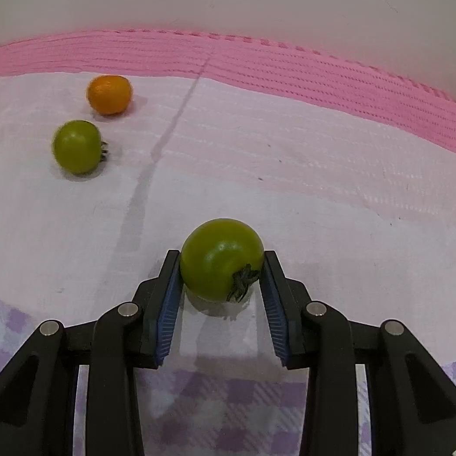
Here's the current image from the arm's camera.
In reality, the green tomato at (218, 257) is 3.4cm wide.
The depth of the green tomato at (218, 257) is 10.1cm.
